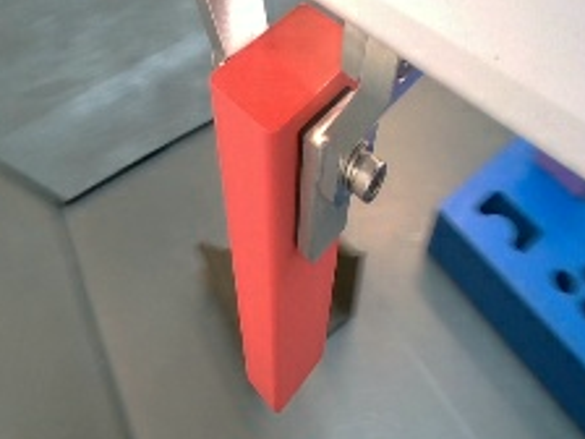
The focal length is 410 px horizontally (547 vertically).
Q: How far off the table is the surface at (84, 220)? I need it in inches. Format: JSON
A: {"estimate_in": 0}
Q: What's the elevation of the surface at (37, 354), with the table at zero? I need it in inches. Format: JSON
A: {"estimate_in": 2}
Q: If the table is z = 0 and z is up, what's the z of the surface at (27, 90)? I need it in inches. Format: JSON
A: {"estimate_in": 3}
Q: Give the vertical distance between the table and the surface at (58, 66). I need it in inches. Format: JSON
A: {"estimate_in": 3}
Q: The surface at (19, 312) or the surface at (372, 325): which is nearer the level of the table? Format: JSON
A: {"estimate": "surface at (372, 325)"}
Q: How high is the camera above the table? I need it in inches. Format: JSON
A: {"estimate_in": 14}
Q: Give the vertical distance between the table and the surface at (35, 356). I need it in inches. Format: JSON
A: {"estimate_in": 2}
